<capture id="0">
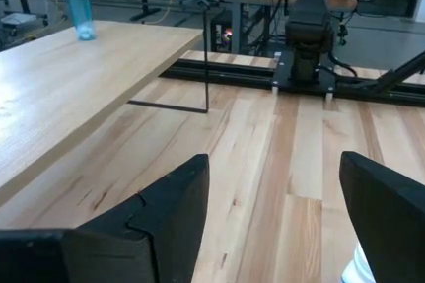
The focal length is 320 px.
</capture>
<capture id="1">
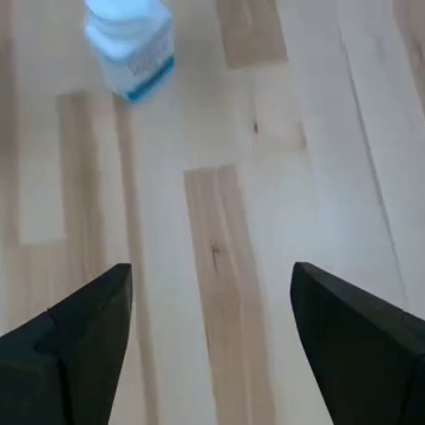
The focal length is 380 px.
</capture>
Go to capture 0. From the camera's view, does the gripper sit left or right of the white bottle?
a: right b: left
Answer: b
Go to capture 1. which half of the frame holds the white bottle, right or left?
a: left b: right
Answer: a
